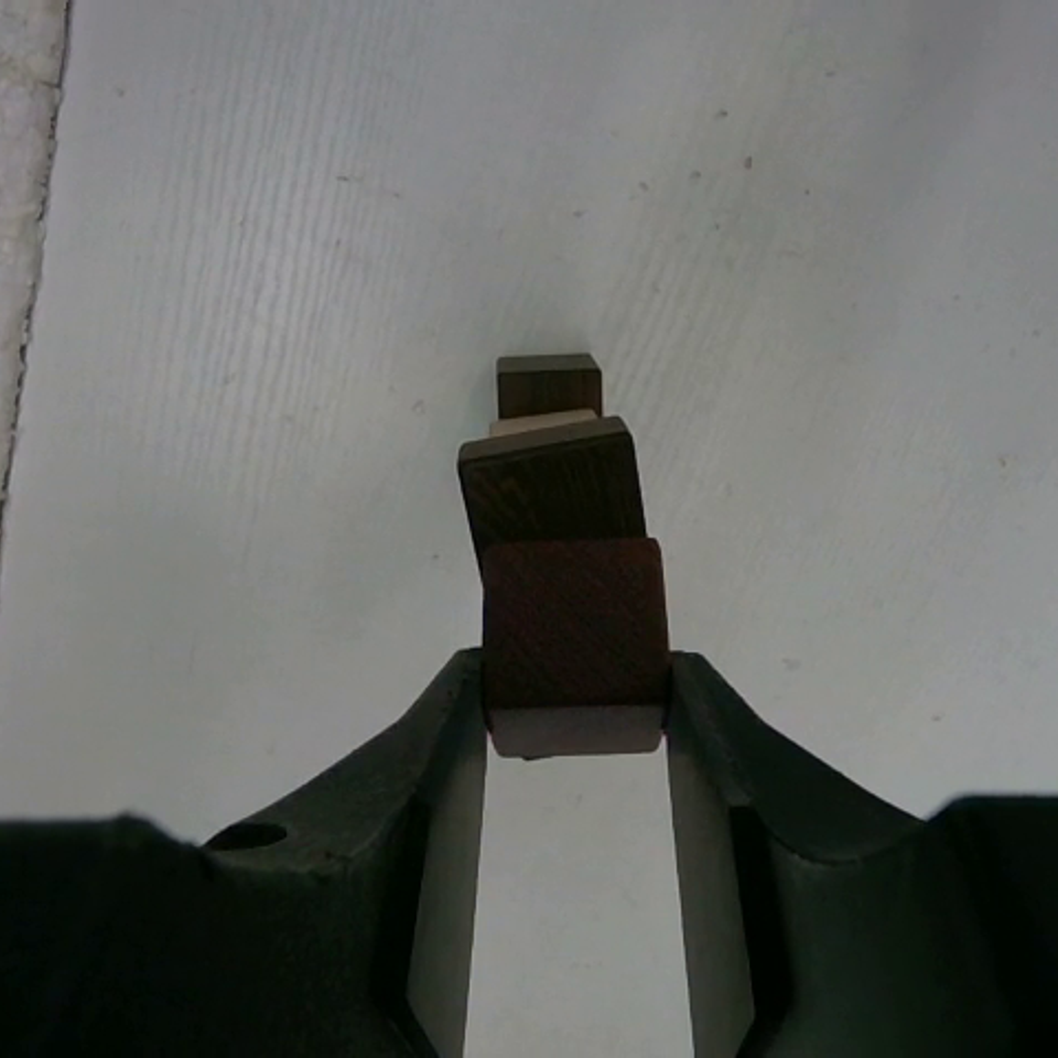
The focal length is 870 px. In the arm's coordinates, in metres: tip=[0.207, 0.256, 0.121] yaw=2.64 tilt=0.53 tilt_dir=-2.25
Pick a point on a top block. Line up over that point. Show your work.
Top block: at (571, 618)
Where the gripper would land: (585, 647)
Gap right in the image ≈ -0.003 m
Gap up in the image ≈ 0.009 m
Image right, in the arm's axes = (cos(yaw), sin(yaw)) = (cos(2.64), sin(2.64)) = (-0.877, 0.481)
Image up, in the arm's axes = (-sin(yaw), cos(yaw)) = (-0.481, -0.877)
Move = gap right × image right + gap up × image up = -0.003 × (-0.877, 0.481) + 0.009 × (-0.481, -0.877) = (-0.002, -0.009) m
Target = tip + move = (0.207, 0.256) + (-0.002, -0.009) = (0.205, 0.247) m
Length of the move = √((-0.002)² + (-0.009)²) = 0.009 m
Already lined up (within 0.02 m)? 0.009 < 0.02, so yes
